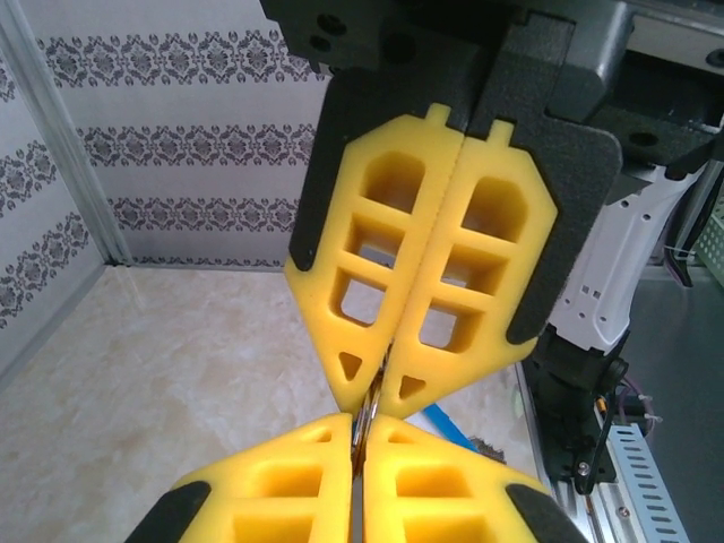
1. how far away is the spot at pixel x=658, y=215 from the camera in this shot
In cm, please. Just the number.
34.7
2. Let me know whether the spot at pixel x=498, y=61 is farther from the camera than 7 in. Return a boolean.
False
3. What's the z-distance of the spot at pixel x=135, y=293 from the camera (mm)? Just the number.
767
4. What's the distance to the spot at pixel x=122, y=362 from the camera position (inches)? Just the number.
25.4
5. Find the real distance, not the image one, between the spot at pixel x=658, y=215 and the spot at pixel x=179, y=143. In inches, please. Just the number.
26.8
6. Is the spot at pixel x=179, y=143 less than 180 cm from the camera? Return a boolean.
True
